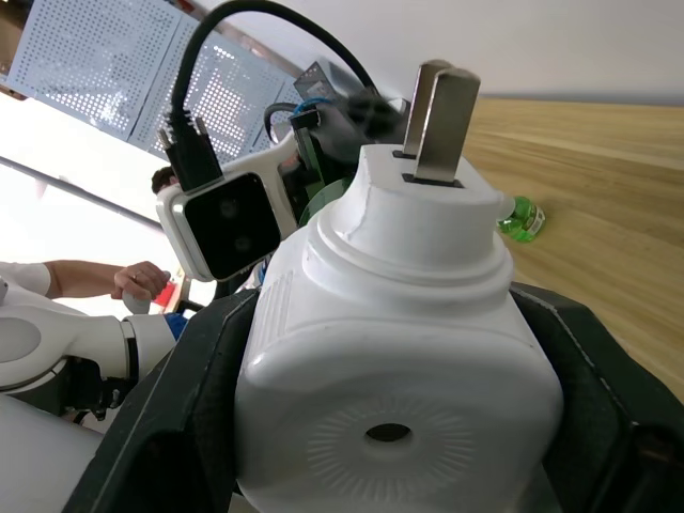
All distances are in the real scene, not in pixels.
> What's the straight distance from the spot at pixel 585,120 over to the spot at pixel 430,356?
Roughly 505 mm
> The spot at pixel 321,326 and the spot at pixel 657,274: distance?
Roughly 381 mm
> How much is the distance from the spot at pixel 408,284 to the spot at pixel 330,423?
Roughly 27 mm
